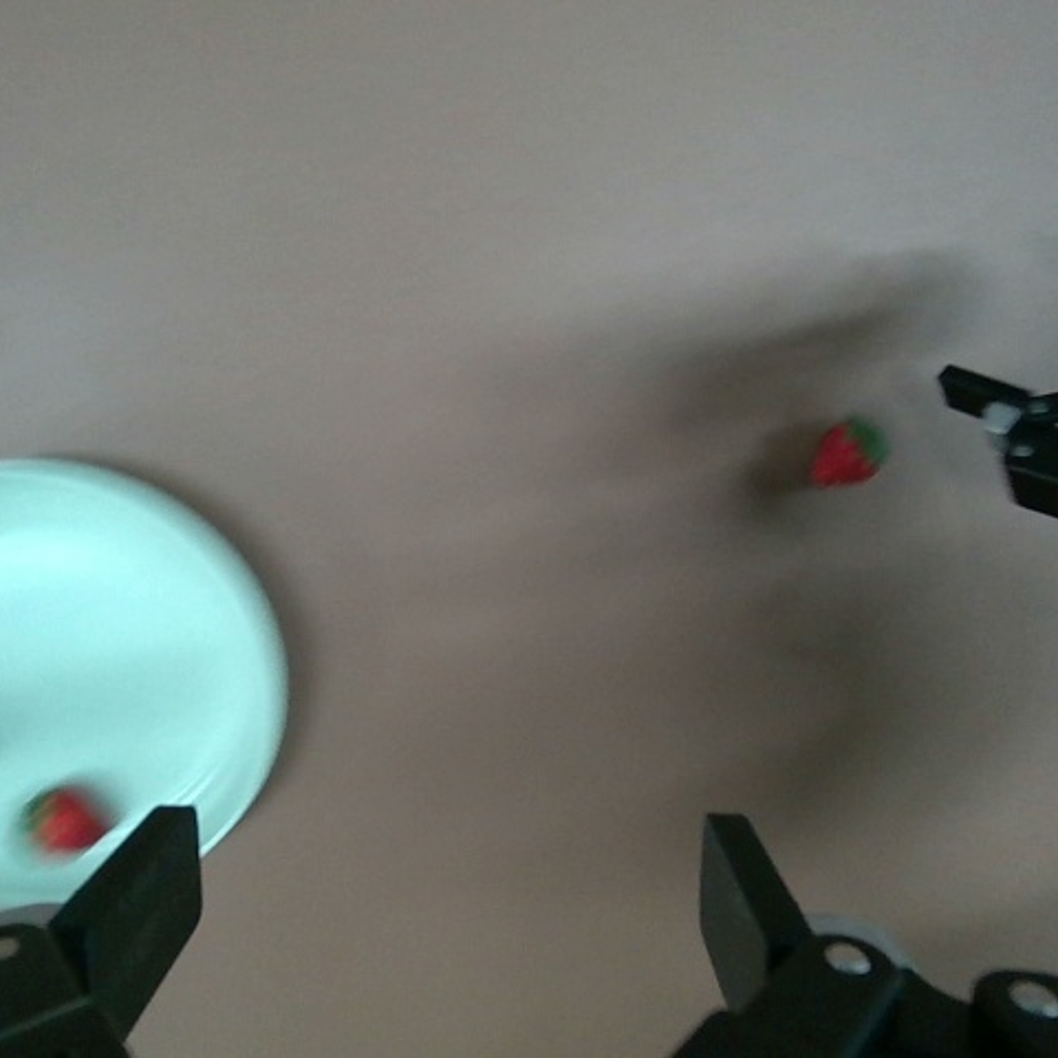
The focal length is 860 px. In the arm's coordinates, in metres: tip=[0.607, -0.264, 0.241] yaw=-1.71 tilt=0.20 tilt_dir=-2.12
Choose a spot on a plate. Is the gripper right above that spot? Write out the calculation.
Plate: pixel (38, 598)
Spot straight below the gripper: (390, 589)
Offset right in the image ≈ -0.152 m
Offset up in the image ≈ 0.005 m
Image right, in the arm's axes = (cos(yaw), sin(yaw)) = (cos(-1.71), sin(-1.71)) = (-0.139, -0.990)
Image up, in the arm's axes = (-sin(yaw), cos(yaw)) = (0.990, -0.139)
Move = offset right × image right + offset up × image up = -0.152 × (-0.139, -0.990) + 0.005 × (0.990, -0.139) = (0.026, 0.150) m
Target = tip + move = (0.607, -0.264) + (0.026, 0.150) = (0.633, -0.114) m
Length of the move = √(0.026² + 0.150²) = 0.152 m
Lined up (within 0.02 m)? 0.152 ≥ 0.02, so no
